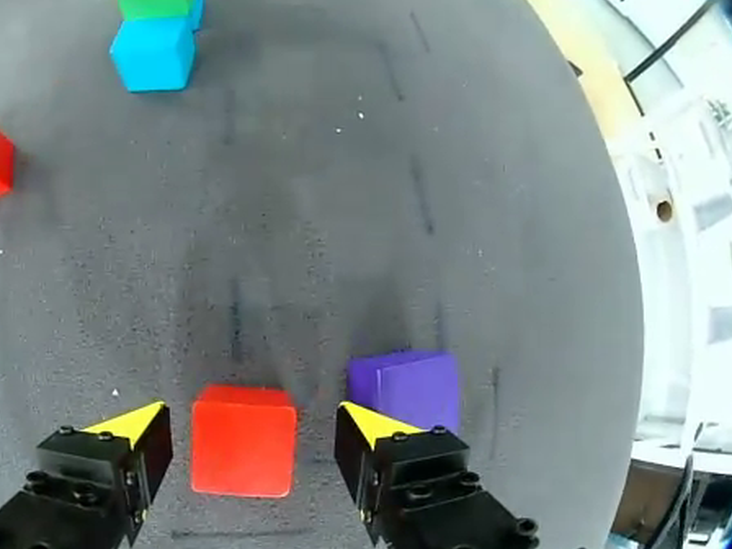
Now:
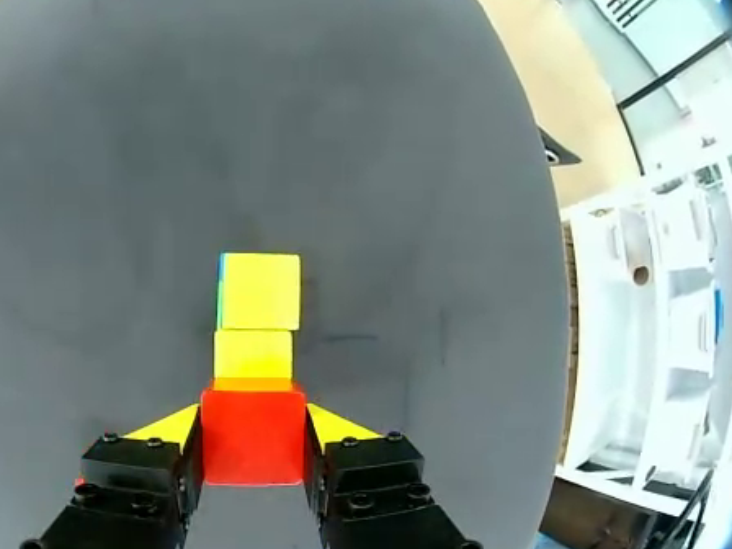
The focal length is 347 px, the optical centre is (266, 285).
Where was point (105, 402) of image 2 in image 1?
[20, 86]
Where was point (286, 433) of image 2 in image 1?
moved
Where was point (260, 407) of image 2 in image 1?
moved
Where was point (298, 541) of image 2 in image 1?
[229, 256]
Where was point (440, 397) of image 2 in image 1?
[433, 70]
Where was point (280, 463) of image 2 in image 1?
moved
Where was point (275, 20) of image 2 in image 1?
out of view
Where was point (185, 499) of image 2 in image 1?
on the gripper
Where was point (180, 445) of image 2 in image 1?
on the gripper
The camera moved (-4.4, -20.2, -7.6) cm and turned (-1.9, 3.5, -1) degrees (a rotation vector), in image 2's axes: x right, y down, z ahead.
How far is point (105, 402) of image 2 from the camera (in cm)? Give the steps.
In image 1: (20, 86)
Lens distortion: too large to triangulate
Depth by eye ≈ 20.2 cm
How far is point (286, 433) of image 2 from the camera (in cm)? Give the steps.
In image 1: it moved, so can't triangulate
Depth by eye ≈ 10.6 cm
